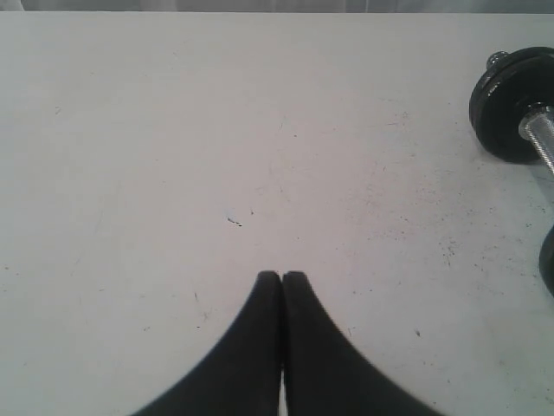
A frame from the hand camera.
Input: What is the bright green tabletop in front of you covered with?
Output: It's whitish, not green, with scuffs and specks.
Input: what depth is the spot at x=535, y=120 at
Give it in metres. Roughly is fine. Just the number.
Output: 0.34
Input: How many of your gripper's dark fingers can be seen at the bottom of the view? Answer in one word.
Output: Two
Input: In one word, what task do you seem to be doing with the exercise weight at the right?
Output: Grasping
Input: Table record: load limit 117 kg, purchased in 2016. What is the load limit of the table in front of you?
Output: 117 kg
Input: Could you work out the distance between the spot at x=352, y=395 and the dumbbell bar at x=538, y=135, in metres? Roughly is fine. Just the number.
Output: 0.34
